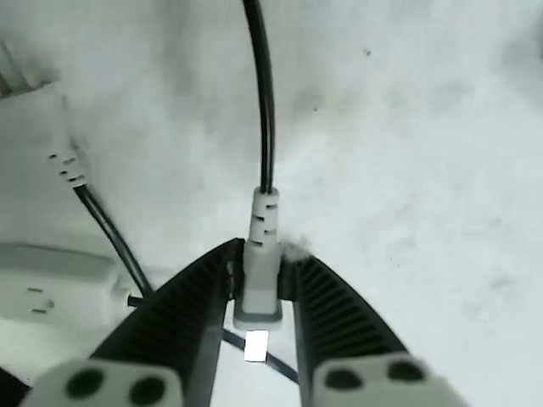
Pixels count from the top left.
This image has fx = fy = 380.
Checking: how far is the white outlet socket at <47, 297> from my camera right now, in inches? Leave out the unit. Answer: 6
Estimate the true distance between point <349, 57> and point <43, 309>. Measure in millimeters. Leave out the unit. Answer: 160
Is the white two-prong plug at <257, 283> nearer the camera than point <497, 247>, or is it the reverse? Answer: white two-prong plug at <257, 283>
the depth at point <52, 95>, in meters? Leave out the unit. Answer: 0.14
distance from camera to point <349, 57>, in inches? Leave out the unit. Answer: 5
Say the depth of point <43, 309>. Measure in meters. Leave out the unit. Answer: 0.16
